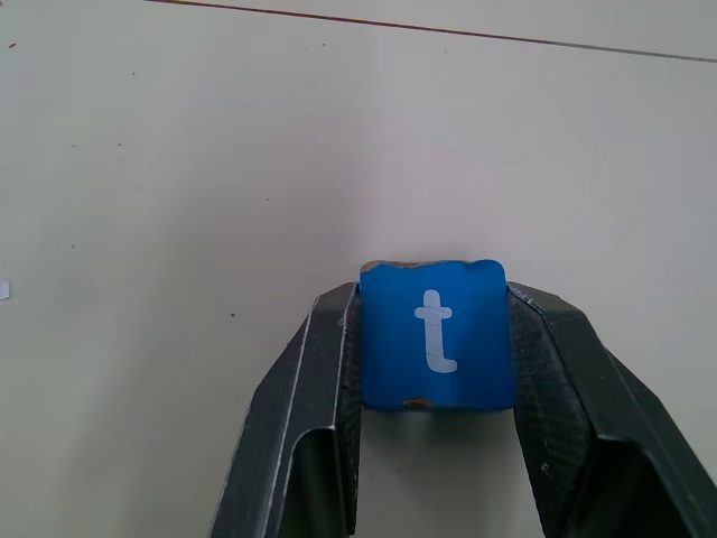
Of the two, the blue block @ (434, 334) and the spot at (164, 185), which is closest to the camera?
The blue block @ (434, 334).
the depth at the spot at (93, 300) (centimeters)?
10.8 cm.
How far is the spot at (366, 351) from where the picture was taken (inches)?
3.7 in.
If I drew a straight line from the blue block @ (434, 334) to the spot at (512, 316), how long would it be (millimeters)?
16 mm.
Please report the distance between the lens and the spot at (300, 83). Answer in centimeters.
14.2 cm.
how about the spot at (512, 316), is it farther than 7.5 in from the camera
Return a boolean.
False
